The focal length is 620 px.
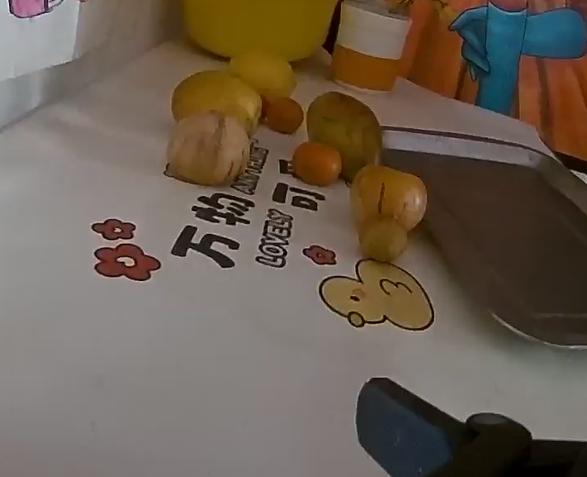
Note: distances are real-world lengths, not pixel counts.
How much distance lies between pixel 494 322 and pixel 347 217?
0.375ft

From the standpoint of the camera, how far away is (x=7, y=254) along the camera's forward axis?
0.249 m

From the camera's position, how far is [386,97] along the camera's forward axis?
67.4cm

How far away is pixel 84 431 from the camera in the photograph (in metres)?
0.179

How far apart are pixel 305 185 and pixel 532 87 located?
0.749 m

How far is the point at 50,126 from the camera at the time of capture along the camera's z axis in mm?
390

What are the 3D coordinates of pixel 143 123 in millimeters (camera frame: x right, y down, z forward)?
(-108, -84, 432)

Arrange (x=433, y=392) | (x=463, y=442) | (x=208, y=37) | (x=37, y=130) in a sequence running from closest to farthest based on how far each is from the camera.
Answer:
(x=463, y=442) → (x=433, y=392) → (x=37, y=130) → (x=208, y=37)

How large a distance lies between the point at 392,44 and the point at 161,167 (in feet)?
1.239

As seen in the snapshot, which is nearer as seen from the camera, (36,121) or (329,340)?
(329,340)

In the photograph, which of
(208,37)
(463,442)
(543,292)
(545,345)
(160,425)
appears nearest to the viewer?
(463,442)

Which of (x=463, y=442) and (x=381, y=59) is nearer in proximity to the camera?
(x=463, y=442)

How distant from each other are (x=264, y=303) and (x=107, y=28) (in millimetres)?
347

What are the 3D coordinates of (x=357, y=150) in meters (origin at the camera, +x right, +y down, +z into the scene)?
(0.044, -0.059, 0.410)

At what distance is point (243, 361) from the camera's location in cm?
23.2

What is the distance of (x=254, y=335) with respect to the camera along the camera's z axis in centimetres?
24.8

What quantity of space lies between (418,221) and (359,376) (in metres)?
0.135

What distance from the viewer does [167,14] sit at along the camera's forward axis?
681mm

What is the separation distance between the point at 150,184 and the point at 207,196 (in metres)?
0.034

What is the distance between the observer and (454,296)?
31.9 centimetres

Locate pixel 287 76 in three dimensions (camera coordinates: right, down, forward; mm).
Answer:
(-2, -138, 514)

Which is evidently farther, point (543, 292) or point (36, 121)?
point (36, 121)

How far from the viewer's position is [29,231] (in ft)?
0.880
